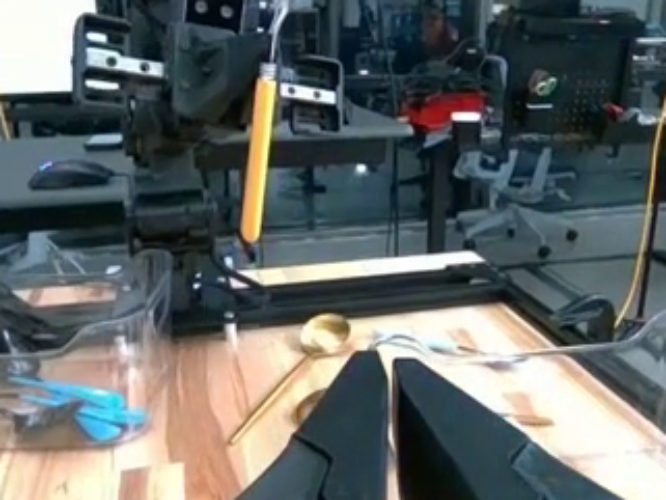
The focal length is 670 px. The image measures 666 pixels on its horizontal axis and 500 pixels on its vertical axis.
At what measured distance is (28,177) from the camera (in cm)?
114.6

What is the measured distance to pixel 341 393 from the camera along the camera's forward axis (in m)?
0.087

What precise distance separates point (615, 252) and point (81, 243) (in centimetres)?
319.8

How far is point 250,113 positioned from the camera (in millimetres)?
428

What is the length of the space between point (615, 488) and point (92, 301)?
524mm

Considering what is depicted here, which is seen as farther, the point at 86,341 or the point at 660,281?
the point at 660,281

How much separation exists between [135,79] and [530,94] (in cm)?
209.9

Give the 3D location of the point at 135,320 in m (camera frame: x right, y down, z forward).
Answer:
(-0.145, 0.052, 0.494)

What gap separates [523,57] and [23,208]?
5.917ft

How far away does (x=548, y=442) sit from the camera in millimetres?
504

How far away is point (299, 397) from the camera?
1.902 feet

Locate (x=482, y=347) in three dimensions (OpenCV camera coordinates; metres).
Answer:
(0.147, 0.096, 0.659)

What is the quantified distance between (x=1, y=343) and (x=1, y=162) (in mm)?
747

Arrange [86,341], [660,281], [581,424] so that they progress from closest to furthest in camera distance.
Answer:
[86,341] < [581,424] < [660,281]

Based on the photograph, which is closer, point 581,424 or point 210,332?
point 581,424

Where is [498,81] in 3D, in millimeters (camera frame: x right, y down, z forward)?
(600, -607, 2431)

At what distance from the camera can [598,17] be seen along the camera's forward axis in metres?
2.328

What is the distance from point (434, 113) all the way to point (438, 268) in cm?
189.0

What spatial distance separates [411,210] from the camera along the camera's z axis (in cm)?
370.0

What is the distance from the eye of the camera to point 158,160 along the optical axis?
561 mm

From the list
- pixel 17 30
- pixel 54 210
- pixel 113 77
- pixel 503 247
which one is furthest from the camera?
pixel 503 247

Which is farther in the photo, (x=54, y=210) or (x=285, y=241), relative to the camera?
(x=285, y=241)

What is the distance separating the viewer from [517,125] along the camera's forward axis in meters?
2.369
